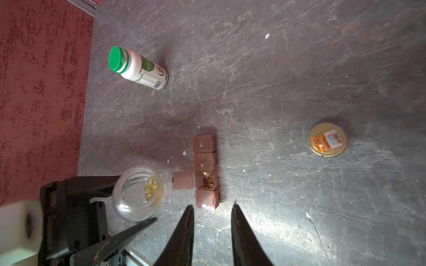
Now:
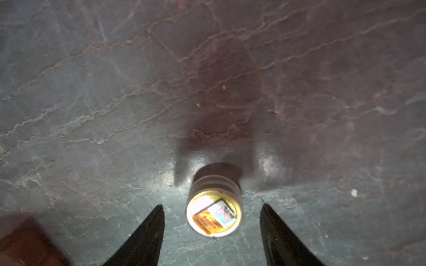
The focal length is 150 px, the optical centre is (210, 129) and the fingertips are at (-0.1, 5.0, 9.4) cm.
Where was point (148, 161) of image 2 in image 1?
[290, 109]
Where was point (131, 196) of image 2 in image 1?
[272, 128]
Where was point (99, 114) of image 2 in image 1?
[274, 84]
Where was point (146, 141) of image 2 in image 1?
[293, 99]
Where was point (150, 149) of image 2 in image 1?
[293, 104]
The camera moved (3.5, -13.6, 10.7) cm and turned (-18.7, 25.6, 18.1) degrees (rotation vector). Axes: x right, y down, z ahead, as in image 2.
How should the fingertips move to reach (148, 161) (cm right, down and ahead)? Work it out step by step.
Same point in image 1: (290, 109)
Lens distortion: small
Corrected for the turn = (290, 109) rotated by (18.7, -25.6, -18.1) degrees = (204, 46)
Shift in y = 46 - 161 = -115 px
Pixels from centre = 46 - 129 = -83 px
Depth = (focal length · move down - pixels from centre · move ahead) / shift = (150 · (-13.6) - (-83) · 10.7) / (-115) = (-2040 - (-888.1)) / (-115) = -1151.9 / (-115) = 10.0 cm
Right of the camera = (x - centre x) · depth / focal length = (148 - 210) · 10.0 / 150 = -4.1 cm
Down from the camera = (y - centre y) · depth / focal length = (161 - 129) · 10.0 / 150 = 2.1 cm
Offset = (right, down, depth) - fingertips = (-4.1, 2.1, 10.0) - (-0.1, 5.0, 9.4) = (-4.0, -2.9, 0.6) cm
Between the fingers? no
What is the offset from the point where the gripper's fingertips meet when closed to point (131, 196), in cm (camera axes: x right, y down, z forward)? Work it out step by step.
Same point in image 1: (272, 128)
Lens distortion: small
Corrected for the turn = (272, 128) rotated by (18.7, -25.6, -18.1) degrees = (193, 70)
Shift in y = 70 - 196 = -126 px
Pixels from centre = 70 - 129 = -59 px
Depth = (focal length · move down - pixels from centre · move ahead) / shift = (150 · (-13.6) - (-59) · 10.7) / (-126) = (-2040 - (-631.3)) / (-126) = -1408.7 / (-126) = 11.2 cm
Right of the camera ≈ -5.9 cm
Down from the camera ≈ 4.7 cm
Offset = (right, down, depth) - fingertips = (-5.9, 4.7, 11.2) - (-0.1, 5.0, 9.4) = (-5.8, -0.3, 1.8) cm
Between the fingers? no
